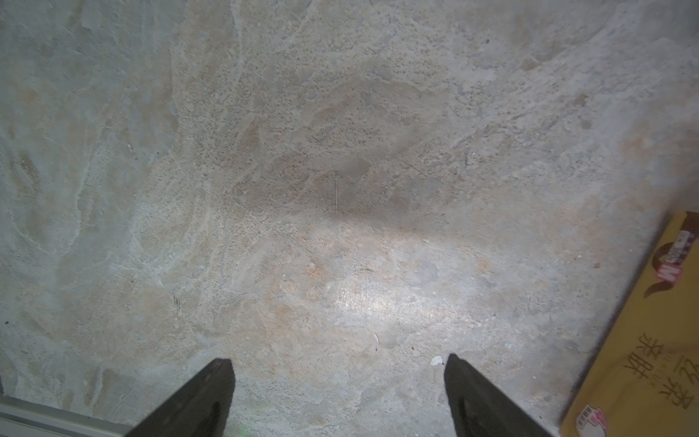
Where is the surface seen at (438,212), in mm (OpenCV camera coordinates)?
(61, -8, 156)

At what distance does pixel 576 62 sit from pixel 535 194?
6.7 cm

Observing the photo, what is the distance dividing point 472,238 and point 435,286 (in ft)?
0.13

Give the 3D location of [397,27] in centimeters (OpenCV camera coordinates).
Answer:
(3.1, -10.6, 13.9)

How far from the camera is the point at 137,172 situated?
17.8 centimetres

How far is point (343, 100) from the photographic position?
150 mm

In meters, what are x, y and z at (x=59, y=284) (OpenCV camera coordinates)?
(-0.241, 0.046, 0.208)

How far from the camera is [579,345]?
0.16 metres

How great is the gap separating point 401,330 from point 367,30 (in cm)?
18.2

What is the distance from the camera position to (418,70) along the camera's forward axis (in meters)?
0.14

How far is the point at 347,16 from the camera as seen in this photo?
141 millimetres

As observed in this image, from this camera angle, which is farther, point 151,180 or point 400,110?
point 151,180

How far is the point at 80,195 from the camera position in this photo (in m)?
0.19

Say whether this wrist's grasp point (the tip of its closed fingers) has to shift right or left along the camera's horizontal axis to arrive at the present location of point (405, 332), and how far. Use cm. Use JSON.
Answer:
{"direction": "right", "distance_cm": 4.5}

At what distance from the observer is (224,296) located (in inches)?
7.44

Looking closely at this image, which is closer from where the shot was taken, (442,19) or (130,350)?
(442,19)

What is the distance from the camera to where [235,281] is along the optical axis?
0.607ft

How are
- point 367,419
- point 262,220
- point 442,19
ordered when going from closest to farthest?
point 442,19 → point 262,220 → point 367,419

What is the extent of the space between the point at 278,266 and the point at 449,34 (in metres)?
0.17

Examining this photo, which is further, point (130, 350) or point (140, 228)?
point (130, 350)

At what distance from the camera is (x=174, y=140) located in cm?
17.0

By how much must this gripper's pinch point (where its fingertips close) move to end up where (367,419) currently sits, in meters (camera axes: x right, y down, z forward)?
(0.020, 0.094, 0.100)

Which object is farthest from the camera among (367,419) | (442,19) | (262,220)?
(367,419)

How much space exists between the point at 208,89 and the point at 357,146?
0.340 ft

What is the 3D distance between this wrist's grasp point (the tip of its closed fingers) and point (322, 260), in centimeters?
8.4

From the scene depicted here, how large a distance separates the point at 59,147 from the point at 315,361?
0.24 meters

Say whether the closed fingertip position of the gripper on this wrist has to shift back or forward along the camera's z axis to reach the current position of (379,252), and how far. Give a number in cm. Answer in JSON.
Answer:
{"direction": "forward", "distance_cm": 7.1}
